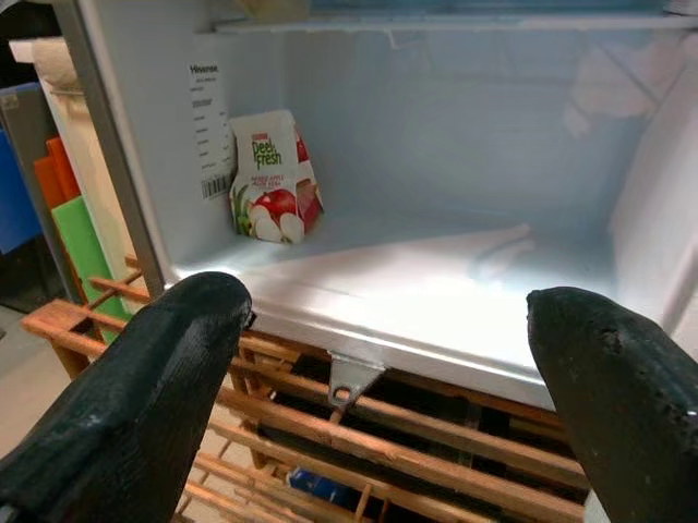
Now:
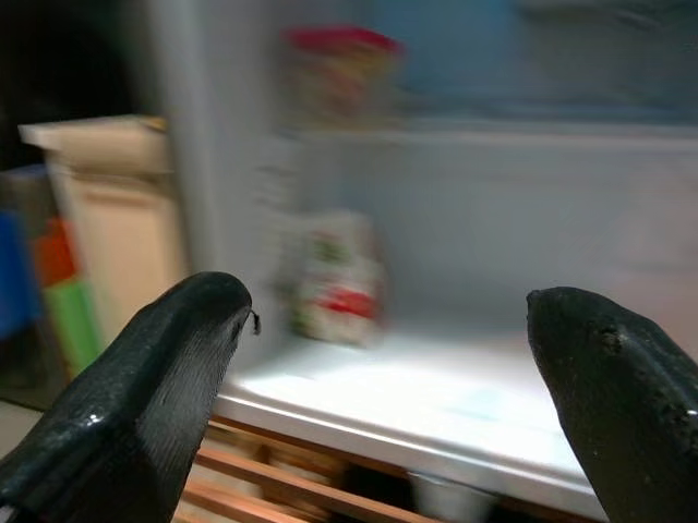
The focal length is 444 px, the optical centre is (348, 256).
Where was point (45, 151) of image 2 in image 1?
[34, 69]
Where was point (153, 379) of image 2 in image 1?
on the gripper
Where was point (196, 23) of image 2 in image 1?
out of view
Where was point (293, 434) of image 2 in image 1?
hidden
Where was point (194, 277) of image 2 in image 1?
on the gripper
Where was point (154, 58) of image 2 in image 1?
out of view
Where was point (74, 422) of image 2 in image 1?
on the gripper
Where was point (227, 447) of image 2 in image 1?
hidden
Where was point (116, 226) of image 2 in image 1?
hidden
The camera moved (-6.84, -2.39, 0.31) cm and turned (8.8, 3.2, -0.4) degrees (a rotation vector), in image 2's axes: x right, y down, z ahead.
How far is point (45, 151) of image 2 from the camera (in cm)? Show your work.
Match in image 1: (34, 69)
Lens distortion: small
Corrected for the turn = (34, 69) rotated by (-8.8, -3.2, 0.4) degrees = (14, 137)
Parallax in x = 14 − 45 = -31 px
Pixels from centre = 14 − 348 = -334 px
Depth = (focal length × move right − pixels from centre × move ahead) / parallax = (444 × (-6.84) − (-334) × 0.31) / (-31) = (-3036.96 − (-103.54)) / (-31) = -2933.42 / (-31) = 94.6 cm
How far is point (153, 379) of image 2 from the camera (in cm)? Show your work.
Match in image 1: it moves with the camera, so can't triangulate
Estimated depth ≈ 6.3 cm
